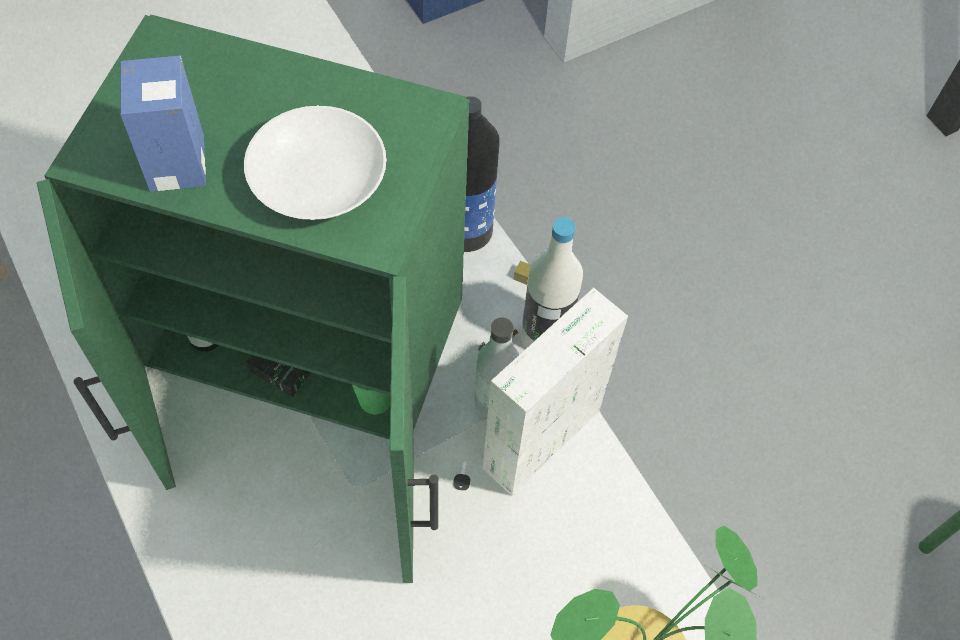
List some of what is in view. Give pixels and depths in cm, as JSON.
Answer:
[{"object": "bottle", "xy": [551, 283], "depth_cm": 153.4}, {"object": "box", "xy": [551, 390], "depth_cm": 136.7}]

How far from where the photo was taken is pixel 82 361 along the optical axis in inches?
66.10

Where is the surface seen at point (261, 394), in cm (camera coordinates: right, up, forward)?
(-32.5, -11.1, 164.9)

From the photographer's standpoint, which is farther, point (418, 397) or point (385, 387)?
point (418, 397)

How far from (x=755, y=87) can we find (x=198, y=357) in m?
1.760

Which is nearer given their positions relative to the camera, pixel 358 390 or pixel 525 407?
pixel 525 407

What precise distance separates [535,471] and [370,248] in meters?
0.521

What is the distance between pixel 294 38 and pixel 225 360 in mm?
665

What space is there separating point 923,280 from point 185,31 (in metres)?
1.863

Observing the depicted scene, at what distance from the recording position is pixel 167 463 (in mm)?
1565

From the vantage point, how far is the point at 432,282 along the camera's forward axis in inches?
56.81

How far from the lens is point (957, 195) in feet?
8.869

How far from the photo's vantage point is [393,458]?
1.132 m

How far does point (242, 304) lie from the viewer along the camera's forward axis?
1545 millimetres

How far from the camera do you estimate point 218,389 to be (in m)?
1.664

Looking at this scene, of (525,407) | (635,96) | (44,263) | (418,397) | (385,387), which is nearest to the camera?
(525,407)

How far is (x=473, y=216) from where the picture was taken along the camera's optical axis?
1.709 m

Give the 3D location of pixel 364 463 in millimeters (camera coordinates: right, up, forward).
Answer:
(-168, -209, 1612)
